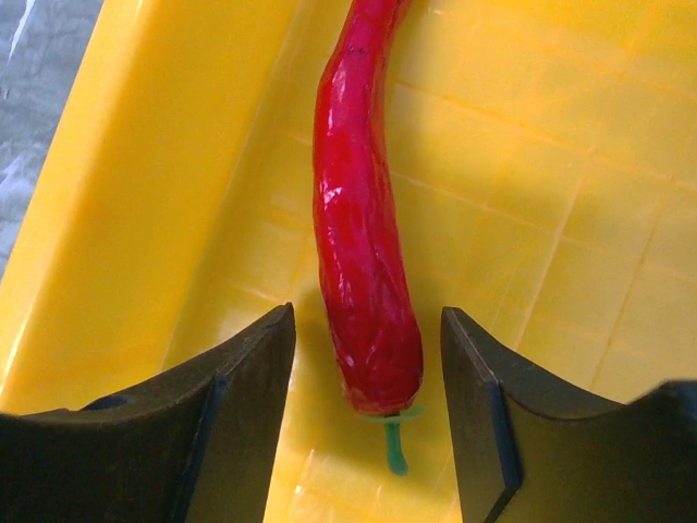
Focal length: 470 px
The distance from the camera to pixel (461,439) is 10.4 cm.
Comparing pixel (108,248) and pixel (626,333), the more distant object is pixel (626,333).
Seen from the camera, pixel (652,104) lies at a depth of 14.3 cm.
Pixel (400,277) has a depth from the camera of 13.8 cm.
